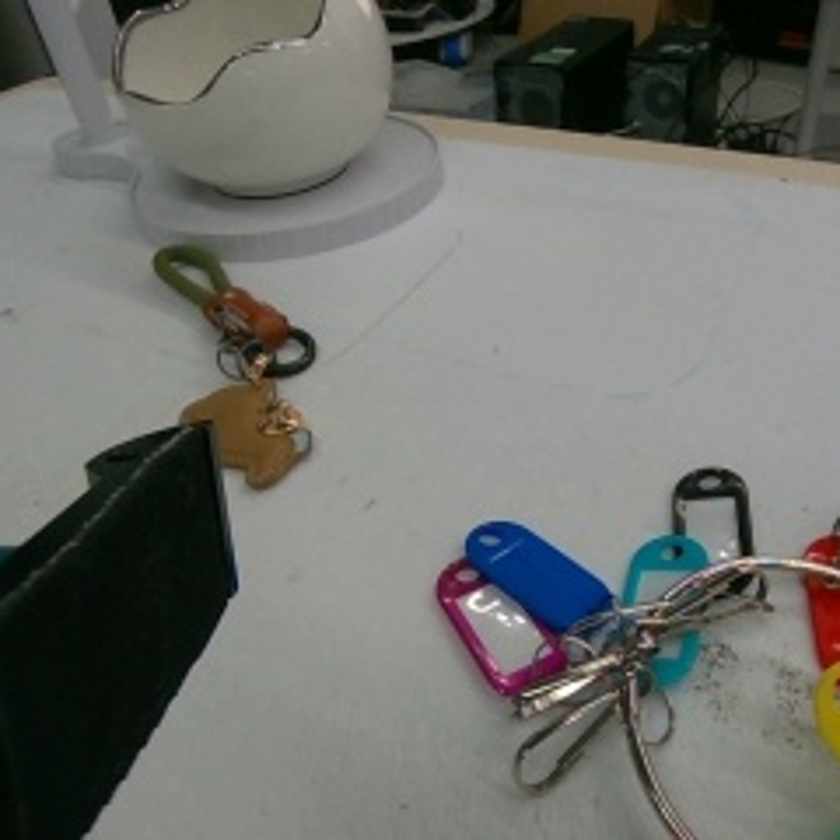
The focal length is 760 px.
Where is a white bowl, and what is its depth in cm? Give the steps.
Pixel: (253, 78)
Edge pixels: (124, 98), (386, 98)
Span in pixels = 386 - 124 = 262 px
True span ~ 11.9 cm
Distance = focal length * true span / span in pixels = 760 * 11.9 / 262 = 34.5 cm
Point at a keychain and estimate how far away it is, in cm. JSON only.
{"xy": [257, 421], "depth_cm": 26.2}
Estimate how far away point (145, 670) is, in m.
0.074
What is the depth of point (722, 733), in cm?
17.7
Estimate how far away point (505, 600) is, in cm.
20.7
